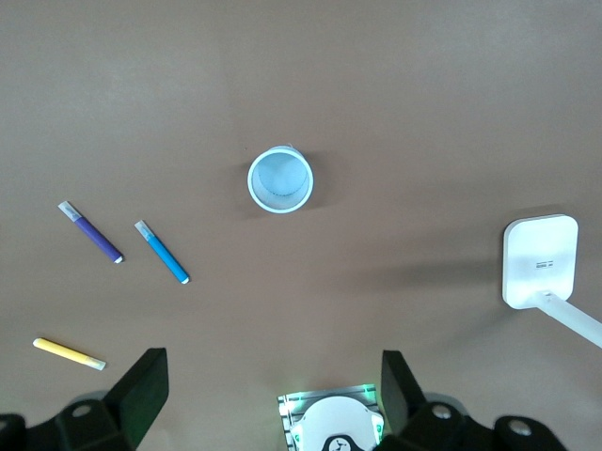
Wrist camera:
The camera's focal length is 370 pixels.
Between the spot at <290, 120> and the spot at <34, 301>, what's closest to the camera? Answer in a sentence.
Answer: In the depth comparison of the spot at <290, 120> and the spot at <34, 301>, the closer one is the spot at <290, 120>.
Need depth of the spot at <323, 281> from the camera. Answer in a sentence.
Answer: The range from the camera to the spot at <323, 281> is 653mm.
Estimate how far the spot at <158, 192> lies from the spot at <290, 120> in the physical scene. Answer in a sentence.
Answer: The spot at <158, 192> lies at a distance from the spot at <290, 120> of about 247mm.
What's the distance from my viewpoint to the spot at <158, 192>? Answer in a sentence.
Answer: From where the picture was taken, the spot at <158, 192> is about 601mm away.
